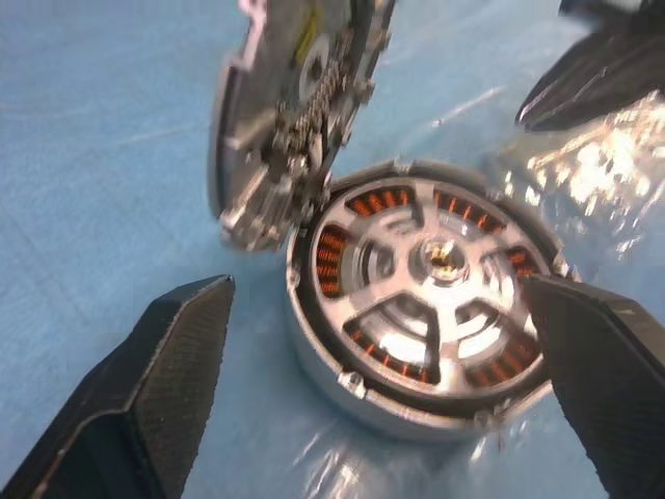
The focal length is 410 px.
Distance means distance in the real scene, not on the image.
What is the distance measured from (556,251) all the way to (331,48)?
99mm

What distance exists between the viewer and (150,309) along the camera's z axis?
0.08 metres

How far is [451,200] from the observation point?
5.84 inches

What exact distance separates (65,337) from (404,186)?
132 millimetres

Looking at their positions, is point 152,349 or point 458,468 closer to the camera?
point 152,349

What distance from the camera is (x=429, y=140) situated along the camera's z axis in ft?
0.77

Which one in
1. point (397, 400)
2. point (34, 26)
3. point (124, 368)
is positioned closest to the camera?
point (124, 368)

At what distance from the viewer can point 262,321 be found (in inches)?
6.16

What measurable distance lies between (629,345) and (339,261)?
0.270 feet

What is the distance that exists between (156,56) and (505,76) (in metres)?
0.24

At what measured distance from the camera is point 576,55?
16.6 centimetres

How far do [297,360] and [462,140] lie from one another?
0.541 ft

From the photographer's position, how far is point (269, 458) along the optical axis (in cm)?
13.1

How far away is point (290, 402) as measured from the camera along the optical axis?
0.14 meters

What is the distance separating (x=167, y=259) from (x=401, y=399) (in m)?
0.11

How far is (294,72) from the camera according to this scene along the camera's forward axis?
0.09 m

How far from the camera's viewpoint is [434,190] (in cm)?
15.0

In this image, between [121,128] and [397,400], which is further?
[121,128]

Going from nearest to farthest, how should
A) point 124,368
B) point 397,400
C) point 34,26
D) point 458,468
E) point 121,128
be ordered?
1. point 124,368
2. point 397,400
3. point 458,468
4. point 121,128
5. point 34,26

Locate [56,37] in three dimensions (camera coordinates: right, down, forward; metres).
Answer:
(-0.168, -0.130, 0.241)

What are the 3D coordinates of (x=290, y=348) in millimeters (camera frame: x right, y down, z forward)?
(-17, 36, 152)

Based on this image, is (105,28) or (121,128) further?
(105,28)

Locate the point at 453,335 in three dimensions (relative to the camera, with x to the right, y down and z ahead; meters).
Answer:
(0.035, 0.025, 0.122)
